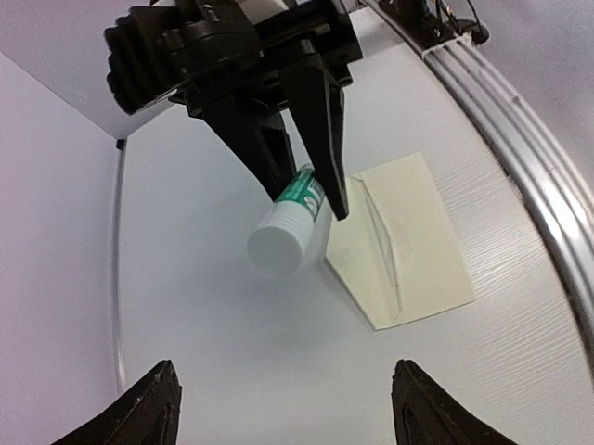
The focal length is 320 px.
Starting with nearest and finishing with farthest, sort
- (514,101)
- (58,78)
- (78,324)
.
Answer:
(514,101) < (78,324) < (58,78)

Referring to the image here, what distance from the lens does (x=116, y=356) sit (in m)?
0.52

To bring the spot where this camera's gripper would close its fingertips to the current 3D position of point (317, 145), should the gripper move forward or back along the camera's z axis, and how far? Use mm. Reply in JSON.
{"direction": "forward", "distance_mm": 48}

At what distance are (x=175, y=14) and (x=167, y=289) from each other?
1.693ft

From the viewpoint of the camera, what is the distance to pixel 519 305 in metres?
0.29

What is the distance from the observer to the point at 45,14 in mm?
444

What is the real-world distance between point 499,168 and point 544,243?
0.392 ft

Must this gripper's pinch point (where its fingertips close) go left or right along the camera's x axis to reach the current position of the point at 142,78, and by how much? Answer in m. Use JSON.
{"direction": "left", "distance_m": 0.036}

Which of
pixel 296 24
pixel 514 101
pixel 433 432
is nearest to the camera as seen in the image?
pixel 433 432

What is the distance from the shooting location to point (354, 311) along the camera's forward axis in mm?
380

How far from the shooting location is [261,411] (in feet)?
1.23

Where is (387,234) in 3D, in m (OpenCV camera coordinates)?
(0.129, 0.021, 0.399)

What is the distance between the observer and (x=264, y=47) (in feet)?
0.43

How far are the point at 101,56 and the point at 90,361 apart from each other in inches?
26.21

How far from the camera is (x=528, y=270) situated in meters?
0.30

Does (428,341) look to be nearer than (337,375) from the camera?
Yes

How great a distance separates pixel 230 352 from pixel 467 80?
21.92 inches

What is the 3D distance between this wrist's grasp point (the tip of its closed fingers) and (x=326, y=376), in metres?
0.31

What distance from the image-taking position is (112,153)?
781 mm

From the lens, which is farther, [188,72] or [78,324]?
[78,324]

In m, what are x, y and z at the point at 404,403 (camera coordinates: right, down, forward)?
(0.036, 0.058, 0.082)

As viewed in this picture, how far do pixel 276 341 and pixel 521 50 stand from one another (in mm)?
625

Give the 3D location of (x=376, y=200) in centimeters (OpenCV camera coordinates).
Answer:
(12.1, -2.3, 42.4)

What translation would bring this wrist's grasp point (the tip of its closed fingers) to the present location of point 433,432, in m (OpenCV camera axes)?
(0.037, 0.002, -0.031)

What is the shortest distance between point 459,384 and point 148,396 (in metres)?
0.35

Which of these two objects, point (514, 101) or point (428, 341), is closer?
point (428, 341)

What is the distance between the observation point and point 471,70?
419 millimetres
